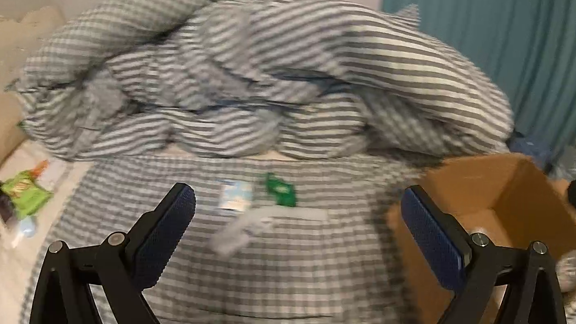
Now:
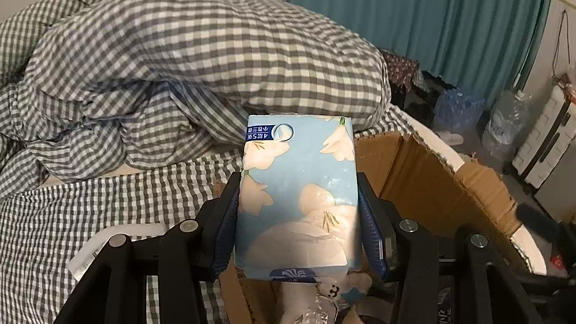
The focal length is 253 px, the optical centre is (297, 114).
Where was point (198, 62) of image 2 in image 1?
[412, 76]
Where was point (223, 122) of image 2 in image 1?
[404, 129]
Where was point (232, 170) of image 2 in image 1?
[391, 171]
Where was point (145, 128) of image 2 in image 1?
[315, 121]
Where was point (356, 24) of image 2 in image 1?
hidden
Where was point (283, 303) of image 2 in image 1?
hidden
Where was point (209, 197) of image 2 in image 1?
[368, 190]
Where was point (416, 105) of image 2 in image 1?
hidden
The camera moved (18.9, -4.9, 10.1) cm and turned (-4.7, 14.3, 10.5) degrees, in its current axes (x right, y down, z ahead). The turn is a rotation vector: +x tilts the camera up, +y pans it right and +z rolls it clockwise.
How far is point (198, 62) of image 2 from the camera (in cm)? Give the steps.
Same point in image 1: (412, 76)
Lens distortion: too large to triangulate
Depth ~ 28.7 cm
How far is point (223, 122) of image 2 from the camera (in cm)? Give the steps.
Same point in image 1: (404, 129)
Lens distortion: too large to triangulate
Depth ~ 36.0 cm
